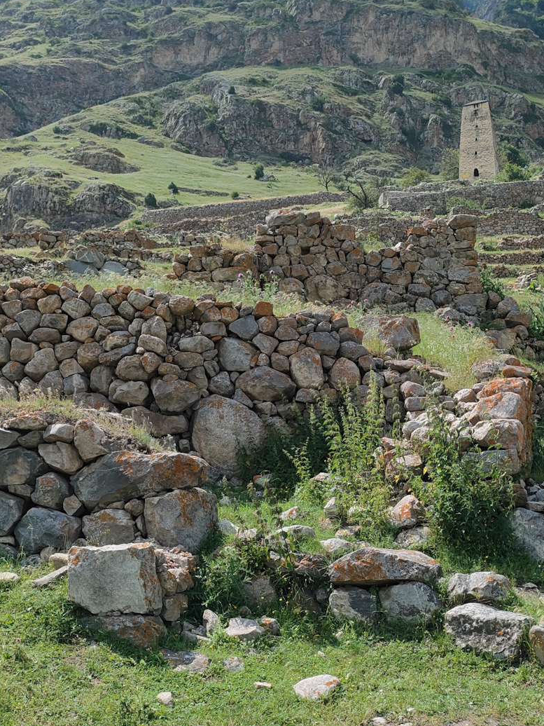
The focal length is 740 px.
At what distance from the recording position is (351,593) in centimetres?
598

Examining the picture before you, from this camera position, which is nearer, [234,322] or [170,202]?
[234,322]

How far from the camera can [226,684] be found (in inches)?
198

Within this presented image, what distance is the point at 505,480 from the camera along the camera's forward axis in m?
6.82

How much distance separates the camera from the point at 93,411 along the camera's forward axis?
7817mm

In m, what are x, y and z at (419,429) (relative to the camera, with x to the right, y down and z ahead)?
(1.58, 0.71, 7.81)

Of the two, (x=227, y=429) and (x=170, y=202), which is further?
(x=170, y=202)

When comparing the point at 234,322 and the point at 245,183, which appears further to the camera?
the point at 245,183

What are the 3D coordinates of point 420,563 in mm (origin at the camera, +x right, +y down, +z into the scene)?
(1226, 1650, 5980)

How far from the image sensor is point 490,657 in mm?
5218

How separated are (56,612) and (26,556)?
4.26 ft

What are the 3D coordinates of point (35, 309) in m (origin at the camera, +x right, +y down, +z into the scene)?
(-2.98, -0.66, 9.62)

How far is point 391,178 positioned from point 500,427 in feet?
248

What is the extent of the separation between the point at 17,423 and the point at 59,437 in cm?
42

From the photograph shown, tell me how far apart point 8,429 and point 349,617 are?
12.0 feet

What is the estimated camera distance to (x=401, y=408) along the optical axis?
29.6 ft

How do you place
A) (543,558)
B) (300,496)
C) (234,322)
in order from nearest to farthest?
(543,558)
(300,496)
(234,322)

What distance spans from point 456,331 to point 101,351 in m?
5.30

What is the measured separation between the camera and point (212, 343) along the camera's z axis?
364 inches

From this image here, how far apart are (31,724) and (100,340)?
18.0 ft

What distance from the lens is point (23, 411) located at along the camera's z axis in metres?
7.41

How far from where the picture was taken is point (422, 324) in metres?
12.0

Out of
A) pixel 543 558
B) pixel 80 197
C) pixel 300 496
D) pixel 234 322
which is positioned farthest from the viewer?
pixel 80 197
